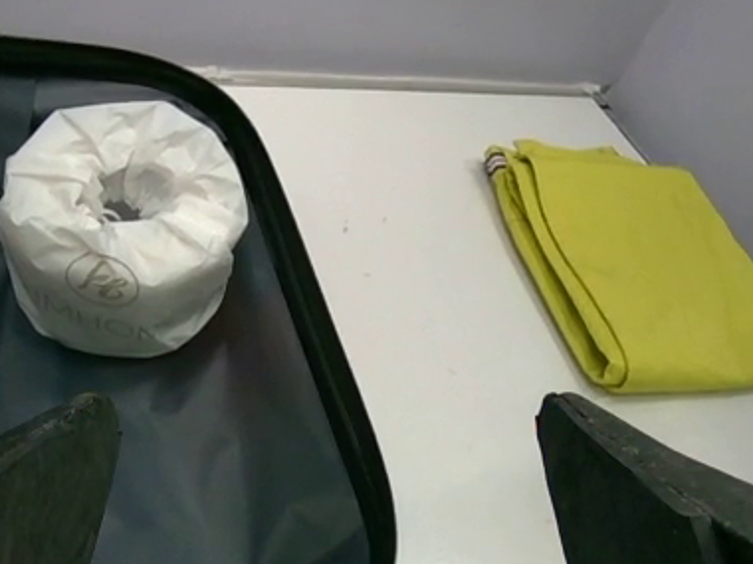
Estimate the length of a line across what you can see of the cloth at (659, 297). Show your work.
True size ≈ 30.9 cm
Edges: (520, 141), (740, 388)
Size in the image = sqrt((740 - 520)^2 + (388 - 141)^2) = 331 px
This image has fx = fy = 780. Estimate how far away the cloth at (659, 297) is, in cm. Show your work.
Distance = focal length * true size / size in the image = 780 * 30.9 / 331 = 72.8 cm
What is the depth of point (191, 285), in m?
0.42
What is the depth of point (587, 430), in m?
0.12
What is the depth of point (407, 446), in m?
0.54
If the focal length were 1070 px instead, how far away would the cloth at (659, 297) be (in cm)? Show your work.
Distance = focal length * true size / size in the image = 1070 * 30.9 / 331 = 99.9 cm
